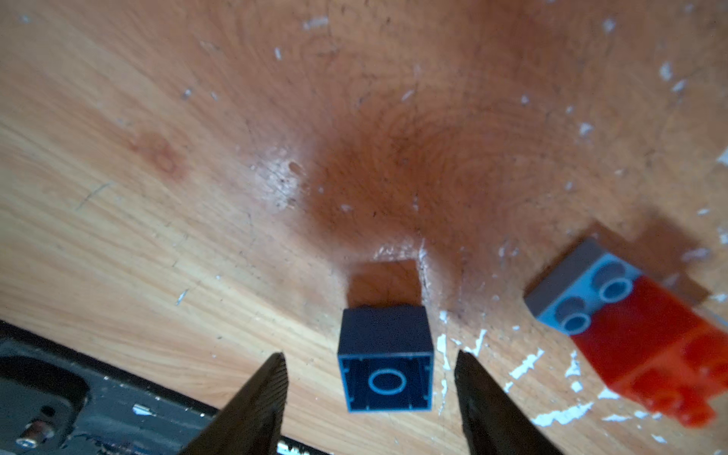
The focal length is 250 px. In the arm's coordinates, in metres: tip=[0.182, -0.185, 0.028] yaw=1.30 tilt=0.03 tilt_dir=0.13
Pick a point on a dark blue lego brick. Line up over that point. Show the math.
Dark blue lego brick: pixel (384, 342)
Going straight down, the gripper lands at: (367, 364)
Offset right in the picture ≈ 0.006 m
Offset up in the picture ≈ 0.015 m
Picture right, in the arm's axes = (cos(yaw), sin(yaw)) = (cos(1.30), sin(1.30)) = (0.267, 0.964)
Picture up, in the arm's axes = (-sin(yaw), cos(yaw)) = (-0.964, 0.267)
Move = offset right × picture right + offset up × picture up = 0.006 × (0.267, 0.964) + 0.015 × (-0.964, 0.267) = (-0.013, 0.010) m
Goal = tip + move = (0.182, -0.185) + (-0.013, 0.010) = (0.169, -0.175) m
Distance to move = √((-0.013)² + 0.010²) = 0.016 m
Already lined up (within 0.02 m)? 0.016 < 0.02, so yes
